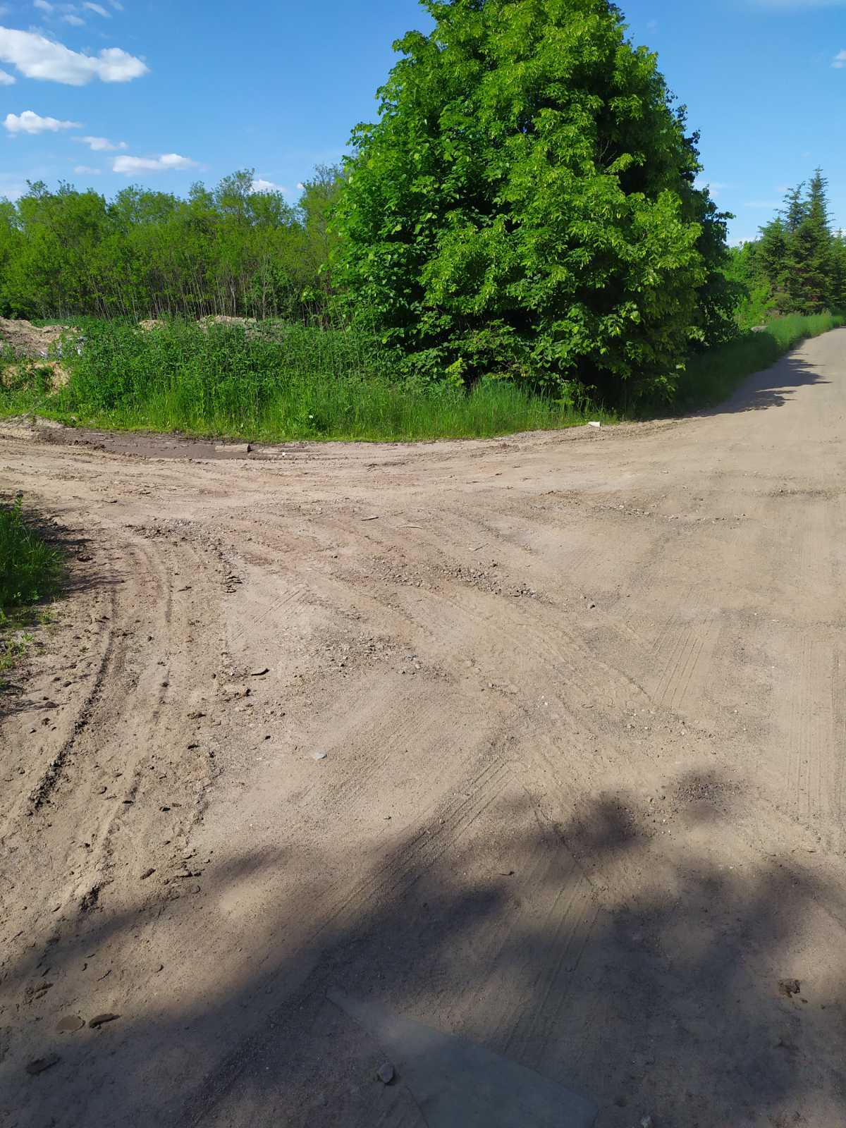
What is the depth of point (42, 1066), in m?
2.217
